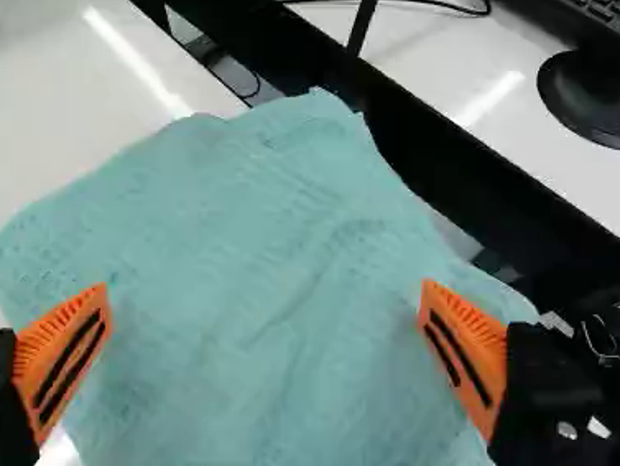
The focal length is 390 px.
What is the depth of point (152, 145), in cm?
22.9
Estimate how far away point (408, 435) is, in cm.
15.9
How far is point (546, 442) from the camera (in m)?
0.101
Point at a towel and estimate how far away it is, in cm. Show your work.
Pixel: (267, 424)
Opposite edges: (84, 462), (490, 278)
Size in the image = sqrt((490 - 84)**2 + (462 - 278)**2) = 446 px
Actual size ~ 20.2 cm
Depth = focal length * actual size / size in the image = 390 * 20.2 / 446 = 17.7 cm
